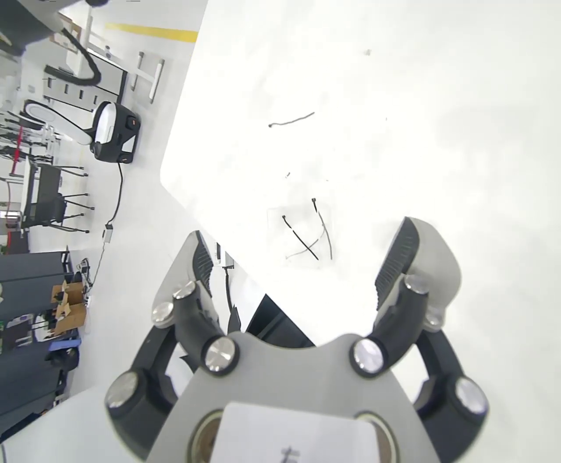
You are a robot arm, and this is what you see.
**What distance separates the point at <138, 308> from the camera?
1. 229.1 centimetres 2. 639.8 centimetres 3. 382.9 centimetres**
1.

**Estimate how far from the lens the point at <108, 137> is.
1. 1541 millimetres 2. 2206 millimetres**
2.

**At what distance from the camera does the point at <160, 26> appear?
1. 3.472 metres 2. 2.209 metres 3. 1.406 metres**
2.

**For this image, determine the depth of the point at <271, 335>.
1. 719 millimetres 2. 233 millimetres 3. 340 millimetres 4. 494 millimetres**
1.

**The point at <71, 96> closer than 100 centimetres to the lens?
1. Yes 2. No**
2.

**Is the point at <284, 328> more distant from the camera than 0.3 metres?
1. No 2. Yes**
2.

